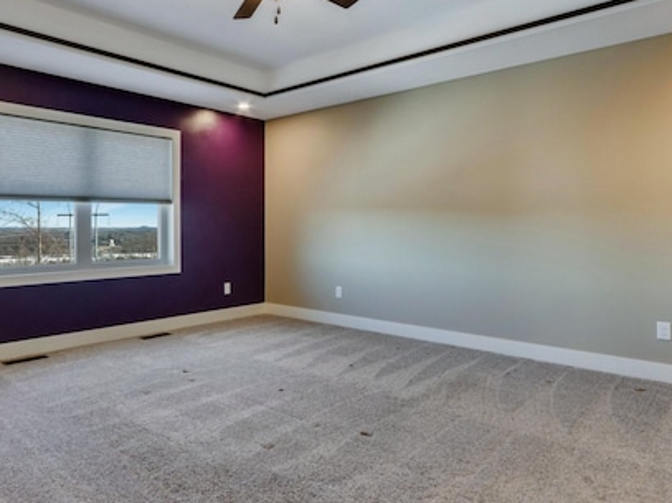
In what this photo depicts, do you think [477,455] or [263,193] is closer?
[477,455]

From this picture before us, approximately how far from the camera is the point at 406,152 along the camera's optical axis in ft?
16.1

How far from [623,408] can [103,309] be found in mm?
4118

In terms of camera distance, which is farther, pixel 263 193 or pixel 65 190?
pixel 263 193

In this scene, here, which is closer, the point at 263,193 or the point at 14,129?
the point at 14,129

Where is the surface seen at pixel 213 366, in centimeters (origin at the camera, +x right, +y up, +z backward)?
(-98, -91, -366)

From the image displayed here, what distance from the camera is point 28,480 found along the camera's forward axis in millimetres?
1890

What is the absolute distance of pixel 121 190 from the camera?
443cm

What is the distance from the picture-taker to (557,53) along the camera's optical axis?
13.2 ft

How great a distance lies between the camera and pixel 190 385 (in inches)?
127

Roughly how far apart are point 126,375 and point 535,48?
394cm

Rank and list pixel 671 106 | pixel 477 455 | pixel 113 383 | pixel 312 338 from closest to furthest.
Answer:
pixel 477 455 < pixel 113 383 < pixel 671 106 < pixel 312 338

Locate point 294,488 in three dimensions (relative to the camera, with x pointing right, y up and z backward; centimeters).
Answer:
(-18, -101, -202)

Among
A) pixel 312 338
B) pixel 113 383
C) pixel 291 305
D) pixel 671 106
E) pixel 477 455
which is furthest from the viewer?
pixel 291 305

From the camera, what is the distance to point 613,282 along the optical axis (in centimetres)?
397

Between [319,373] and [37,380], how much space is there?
206 cm

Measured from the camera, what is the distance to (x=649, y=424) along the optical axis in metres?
2.96

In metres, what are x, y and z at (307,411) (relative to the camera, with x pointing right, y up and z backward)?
(-0.18, -0.96, -2.87)

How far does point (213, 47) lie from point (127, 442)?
3434mm

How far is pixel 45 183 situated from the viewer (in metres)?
3.83

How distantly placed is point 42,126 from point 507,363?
173 inches

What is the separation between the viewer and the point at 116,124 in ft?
14.2

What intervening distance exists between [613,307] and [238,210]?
148 inches
